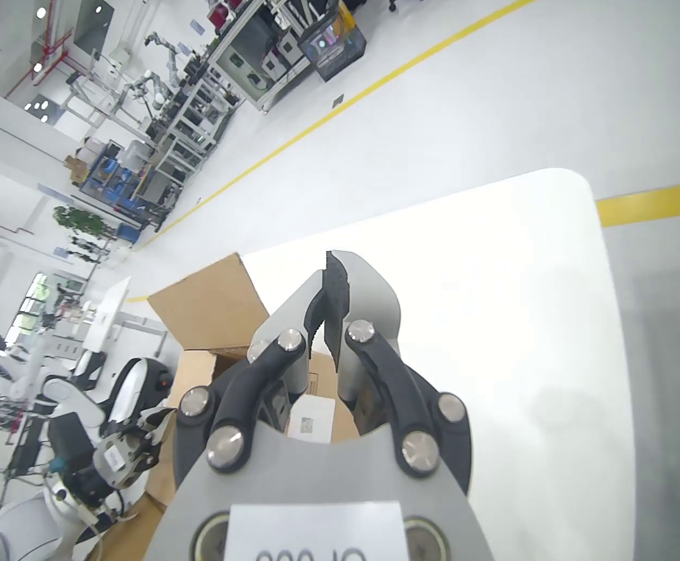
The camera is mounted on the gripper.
Query: How far is the spot at pixel (170, 75) from where the picture was taken?
Result: Around 402 centimeters.
Query: Using depth, how far is the box located at (209, 304) from the spot at pixel (159, 336)?
Result: Around 286 centimeters.
Query: Range to the white desk located at (506, 294)?
Result: Around 32 centimeters.
